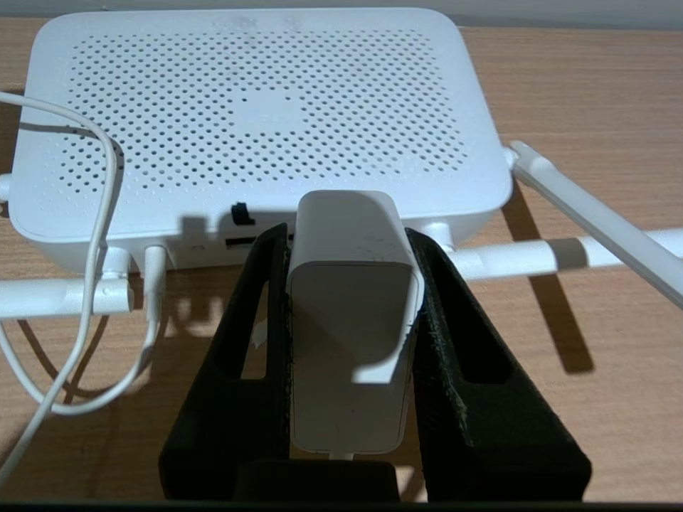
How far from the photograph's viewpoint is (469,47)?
0.882 ft

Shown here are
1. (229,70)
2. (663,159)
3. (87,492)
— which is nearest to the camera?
(87,492)

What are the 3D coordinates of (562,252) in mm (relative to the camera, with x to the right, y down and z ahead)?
(85, -1, 186)

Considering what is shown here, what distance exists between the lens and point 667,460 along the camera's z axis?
178 millimetres

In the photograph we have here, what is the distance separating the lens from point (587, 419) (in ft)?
0.591

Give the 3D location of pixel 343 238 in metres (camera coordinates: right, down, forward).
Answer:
(0.000, -0.004, 0.094)

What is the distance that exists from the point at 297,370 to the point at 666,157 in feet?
0.806

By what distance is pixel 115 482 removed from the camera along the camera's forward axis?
15.3 centimetres

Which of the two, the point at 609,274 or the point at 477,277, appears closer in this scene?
the point at 477,277

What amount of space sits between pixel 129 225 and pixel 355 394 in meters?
0.100

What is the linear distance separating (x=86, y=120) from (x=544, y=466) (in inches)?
6.76

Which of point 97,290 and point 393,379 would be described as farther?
point 97,290

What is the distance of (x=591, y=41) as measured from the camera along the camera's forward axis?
0.944 feet

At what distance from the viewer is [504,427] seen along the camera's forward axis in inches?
2.69

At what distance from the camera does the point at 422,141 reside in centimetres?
18.1

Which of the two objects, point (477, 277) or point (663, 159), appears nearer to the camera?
point (477, 277)

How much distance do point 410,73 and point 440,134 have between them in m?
0.034

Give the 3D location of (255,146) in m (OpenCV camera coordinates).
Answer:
(-0.032, -0.040, 0.169)

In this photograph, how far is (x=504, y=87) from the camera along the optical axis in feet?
0.848

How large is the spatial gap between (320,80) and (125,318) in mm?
125

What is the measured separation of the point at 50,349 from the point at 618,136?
0.947ft

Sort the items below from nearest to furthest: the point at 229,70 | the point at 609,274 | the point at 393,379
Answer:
the point at 393,379 → the point at 229,70 → the point at 609,274

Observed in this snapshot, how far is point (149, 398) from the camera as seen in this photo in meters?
0.165
